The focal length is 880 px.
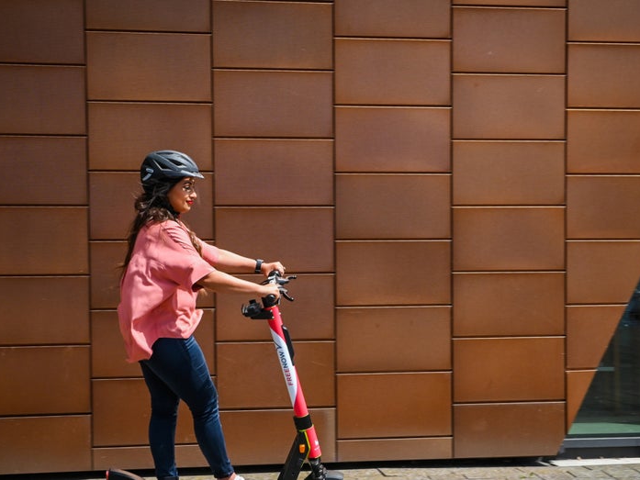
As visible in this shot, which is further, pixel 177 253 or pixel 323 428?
pixel 323 428

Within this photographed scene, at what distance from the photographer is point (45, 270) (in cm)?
547

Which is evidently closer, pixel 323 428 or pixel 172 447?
pixel 172 447

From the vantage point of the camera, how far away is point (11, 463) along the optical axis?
5.50m

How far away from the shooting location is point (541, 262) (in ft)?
19.3

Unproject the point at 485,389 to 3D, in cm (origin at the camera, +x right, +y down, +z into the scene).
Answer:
(110, 99, 587)

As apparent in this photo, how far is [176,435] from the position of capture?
221 inches

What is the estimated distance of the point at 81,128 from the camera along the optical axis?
547 centimetres

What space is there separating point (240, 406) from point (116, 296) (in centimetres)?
105

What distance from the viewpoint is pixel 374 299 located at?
18.9 feet

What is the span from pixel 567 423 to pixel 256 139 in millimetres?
2818

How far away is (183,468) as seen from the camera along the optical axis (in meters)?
5.69

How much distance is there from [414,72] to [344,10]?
1.96 ft

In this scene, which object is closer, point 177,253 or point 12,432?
point 177,253

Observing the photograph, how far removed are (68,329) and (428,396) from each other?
2.35 m

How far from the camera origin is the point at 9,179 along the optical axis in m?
5.43

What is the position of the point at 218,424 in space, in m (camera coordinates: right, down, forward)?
(-0.51, 0.92, 4.42)

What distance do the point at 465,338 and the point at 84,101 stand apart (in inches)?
113

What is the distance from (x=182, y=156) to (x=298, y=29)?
165cm

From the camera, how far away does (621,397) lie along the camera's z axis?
20.1 ft

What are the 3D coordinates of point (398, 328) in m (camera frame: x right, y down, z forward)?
(0.52, 0.58, 5.78)
